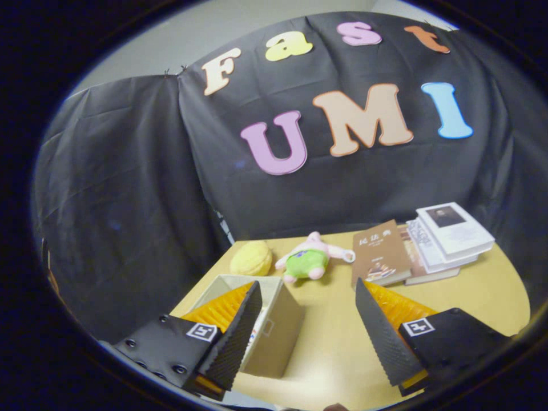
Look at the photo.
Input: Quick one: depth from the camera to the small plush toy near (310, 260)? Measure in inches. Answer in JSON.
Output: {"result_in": 20.7}
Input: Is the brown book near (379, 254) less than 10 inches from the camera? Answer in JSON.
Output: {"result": false}
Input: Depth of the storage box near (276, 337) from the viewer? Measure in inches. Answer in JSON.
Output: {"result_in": 11.5}
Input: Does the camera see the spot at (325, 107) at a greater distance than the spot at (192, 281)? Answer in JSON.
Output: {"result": false}
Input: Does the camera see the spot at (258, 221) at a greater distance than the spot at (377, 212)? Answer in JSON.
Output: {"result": true}
